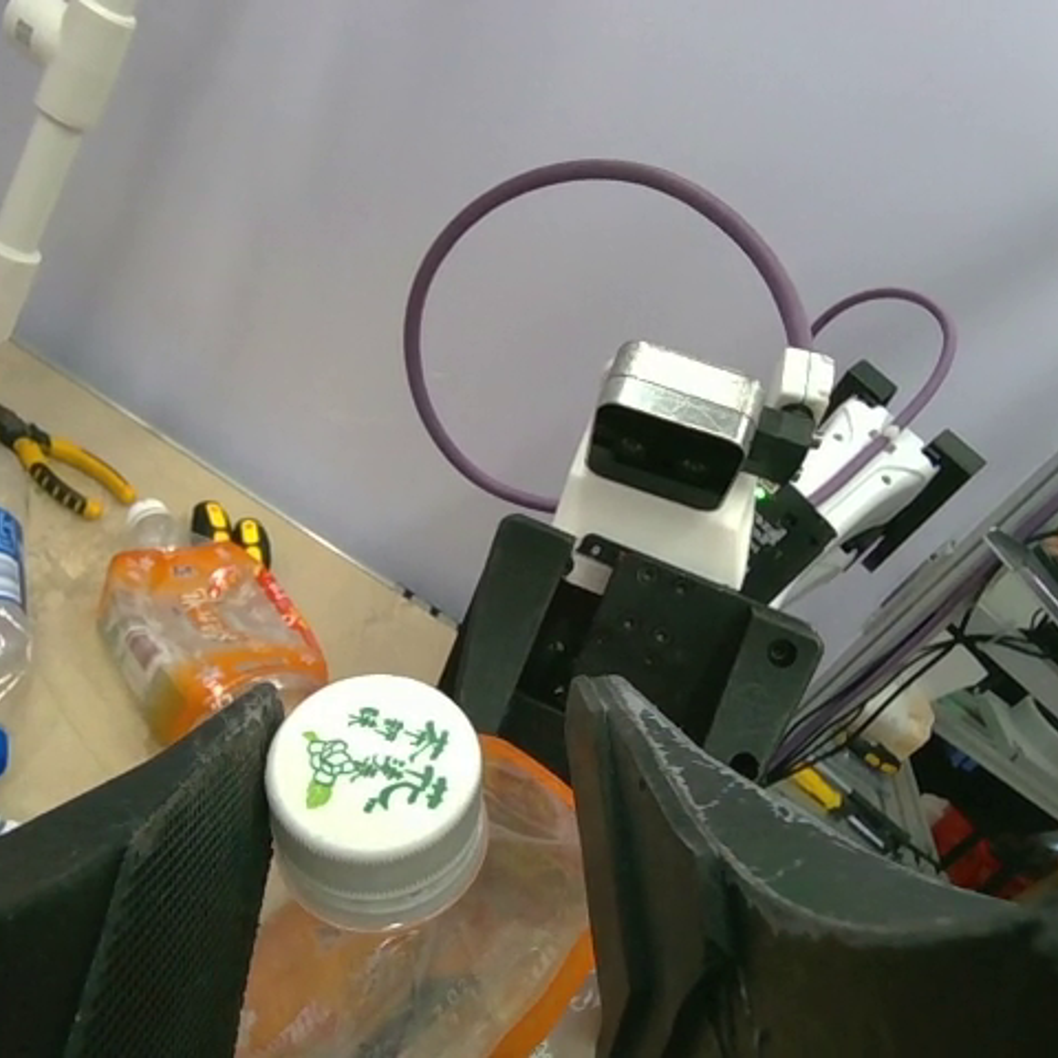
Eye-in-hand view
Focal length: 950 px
1. Does the bottle seen at x=201, y=627 fail to be farther from the camera than the white cap seen at x=378, y=759?
no
2. When the bottle seen at x=201, y=627 is dragged toward the photo's centre, which side of it trails, right or left?
left
3. Which way could the white cap seen at x=378, y=759 slide in the image and risk hitting the bottle seen at x=201, y=627, left or right?
left
